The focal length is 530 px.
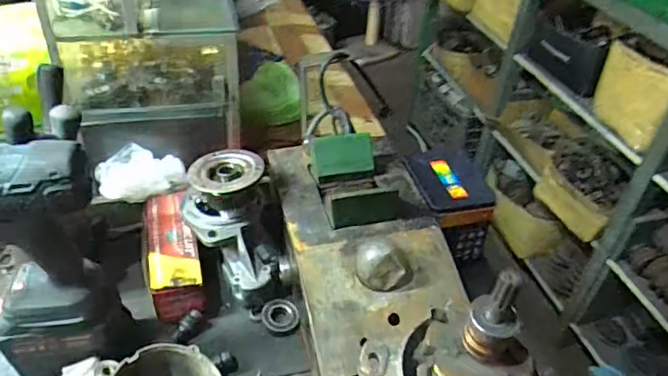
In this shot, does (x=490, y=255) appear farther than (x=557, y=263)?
Yes

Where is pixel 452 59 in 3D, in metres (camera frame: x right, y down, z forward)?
(0.529, -0.573, 2.361)

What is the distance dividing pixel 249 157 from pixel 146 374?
0.915 feet

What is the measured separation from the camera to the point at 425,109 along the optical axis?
2280mm

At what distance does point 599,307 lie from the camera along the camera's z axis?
1581 mm

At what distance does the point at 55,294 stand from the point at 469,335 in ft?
1.327

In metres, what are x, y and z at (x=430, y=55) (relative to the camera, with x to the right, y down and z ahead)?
(0.445, -0.607, 2.426)

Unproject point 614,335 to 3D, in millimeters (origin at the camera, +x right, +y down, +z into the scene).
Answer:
(827, 436, 1547)

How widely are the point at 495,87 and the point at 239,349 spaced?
1.517 m

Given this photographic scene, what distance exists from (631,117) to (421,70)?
113.8 centimetres

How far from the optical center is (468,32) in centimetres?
226.3

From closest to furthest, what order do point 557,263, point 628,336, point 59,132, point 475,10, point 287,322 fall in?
point 59,132 → point 287,322 → point 628,336 → point 557,263 → point 475,10

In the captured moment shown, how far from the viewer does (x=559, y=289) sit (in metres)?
1.717

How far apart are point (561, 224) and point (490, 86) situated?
1.905 ft

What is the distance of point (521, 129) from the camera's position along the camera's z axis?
183.2 cm

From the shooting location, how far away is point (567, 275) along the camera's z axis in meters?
1.669

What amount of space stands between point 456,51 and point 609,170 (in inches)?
39.78

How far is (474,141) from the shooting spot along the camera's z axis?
6.703ft

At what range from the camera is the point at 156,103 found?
2.482ft

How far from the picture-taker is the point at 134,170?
75.4cm

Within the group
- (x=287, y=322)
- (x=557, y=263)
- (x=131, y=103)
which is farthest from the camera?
(x=557, y=263)

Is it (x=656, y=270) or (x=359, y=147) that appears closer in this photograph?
(x=359, y=147)

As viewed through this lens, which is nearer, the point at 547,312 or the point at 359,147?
the point at 359,147
